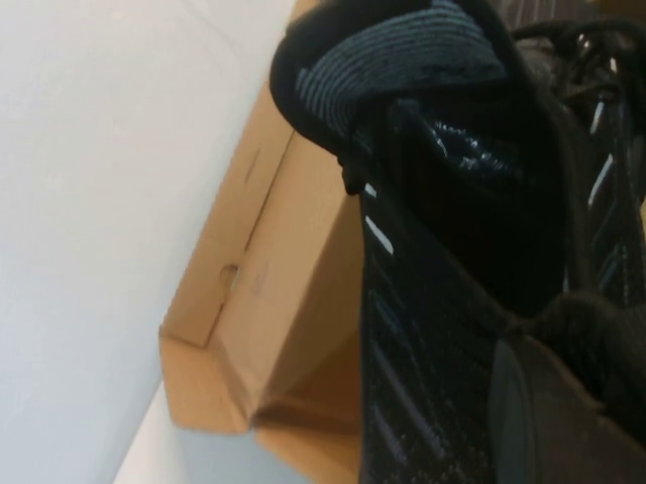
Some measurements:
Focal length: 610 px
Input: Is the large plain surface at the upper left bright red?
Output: No, it is a pale whitish grey.
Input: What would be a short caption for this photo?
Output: Black shoe in front of a cardboard box
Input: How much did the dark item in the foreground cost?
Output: I can't tell its price from the photo.
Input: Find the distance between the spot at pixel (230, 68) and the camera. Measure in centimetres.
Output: 51.8
